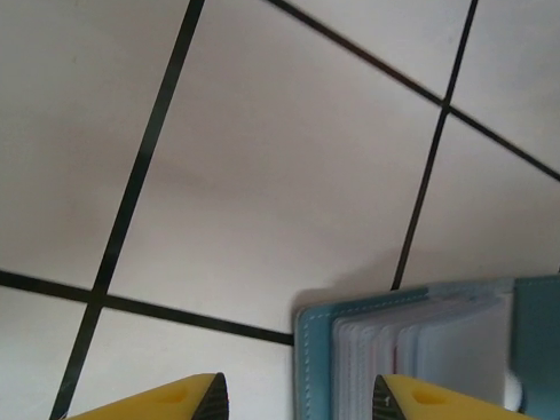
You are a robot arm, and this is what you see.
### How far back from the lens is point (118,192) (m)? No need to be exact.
0.12 m or so.

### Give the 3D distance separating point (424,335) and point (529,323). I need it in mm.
roughly 84 mm

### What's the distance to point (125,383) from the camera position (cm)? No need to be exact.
Maybe 13 cm.

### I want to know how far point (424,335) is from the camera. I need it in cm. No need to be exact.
Maybe 14 cm.

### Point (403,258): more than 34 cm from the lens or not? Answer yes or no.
No.

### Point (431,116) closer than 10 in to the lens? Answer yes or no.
Yes.

